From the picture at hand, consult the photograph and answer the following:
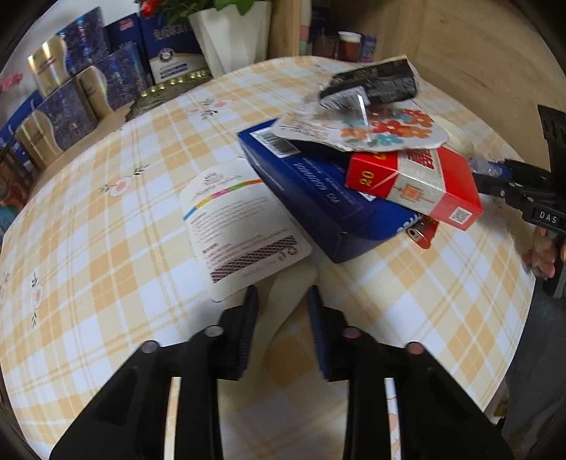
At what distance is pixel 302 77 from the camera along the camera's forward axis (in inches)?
12.98

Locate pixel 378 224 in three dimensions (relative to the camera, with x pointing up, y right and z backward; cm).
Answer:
(0.6, 5.5, -11.5)

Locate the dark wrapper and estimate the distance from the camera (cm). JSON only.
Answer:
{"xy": [370, 86], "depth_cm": 9.6}

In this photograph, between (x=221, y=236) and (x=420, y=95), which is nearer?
(x=221, y=236)

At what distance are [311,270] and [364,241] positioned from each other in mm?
41

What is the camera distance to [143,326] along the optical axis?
4.58 inches

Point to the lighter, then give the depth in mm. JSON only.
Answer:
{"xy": [421, 234], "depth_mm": 145}

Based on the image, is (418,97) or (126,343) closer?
(126,343)

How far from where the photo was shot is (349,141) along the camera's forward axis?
0.105 m

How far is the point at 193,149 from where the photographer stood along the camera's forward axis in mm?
207

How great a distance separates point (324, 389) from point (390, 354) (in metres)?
0.061

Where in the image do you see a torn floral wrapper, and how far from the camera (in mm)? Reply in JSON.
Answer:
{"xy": [370, 133], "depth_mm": 106}

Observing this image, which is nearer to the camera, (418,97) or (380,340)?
(380,340)

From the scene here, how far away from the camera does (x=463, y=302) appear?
0.403 feet

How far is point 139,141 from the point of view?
0.226 meters

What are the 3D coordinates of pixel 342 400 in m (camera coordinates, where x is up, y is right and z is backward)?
(-0.097, 0.036, -0.097)

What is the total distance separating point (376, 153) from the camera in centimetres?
10.6

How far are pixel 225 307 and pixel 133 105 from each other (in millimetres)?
522

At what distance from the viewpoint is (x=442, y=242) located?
151mm

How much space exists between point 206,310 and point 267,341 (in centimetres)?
4.2

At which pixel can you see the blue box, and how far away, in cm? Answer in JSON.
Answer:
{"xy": [317, 197], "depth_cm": 11.8}

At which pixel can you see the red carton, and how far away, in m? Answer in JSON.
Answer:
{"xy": [417, 180], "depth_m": 0.097}

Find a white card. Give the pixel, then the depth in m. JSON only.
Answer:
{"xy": [240, 226], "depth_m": 0.149}
